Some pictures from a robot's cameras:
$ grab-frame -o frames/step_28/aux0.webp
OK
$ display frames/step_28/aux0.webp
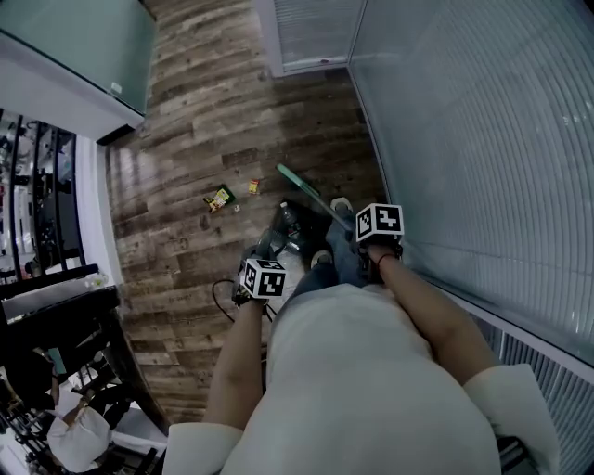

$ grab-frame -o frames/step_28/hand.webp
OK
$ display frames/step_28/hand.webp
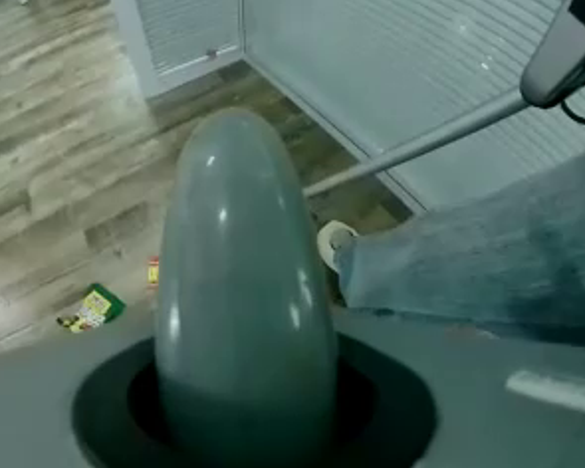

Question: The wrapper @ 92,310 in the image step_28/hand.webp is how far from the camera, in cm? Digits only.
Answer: 64

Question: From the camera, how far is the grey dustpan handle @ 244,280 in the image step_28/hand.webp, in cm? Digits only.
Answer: 7

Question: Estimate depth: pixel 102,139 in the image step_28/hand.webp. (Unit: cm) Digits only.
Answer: 85

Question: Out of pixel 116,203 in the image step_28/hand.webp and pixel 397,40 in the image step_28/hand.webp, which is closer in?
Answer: pixel 397,40 in the image step_28/hand.webp

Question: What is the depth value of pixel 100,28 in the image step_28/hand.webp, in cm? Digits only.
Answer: 113

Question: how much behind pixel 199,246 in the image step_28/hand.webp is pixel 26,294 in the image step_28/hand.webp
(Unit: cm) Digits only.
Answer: 56

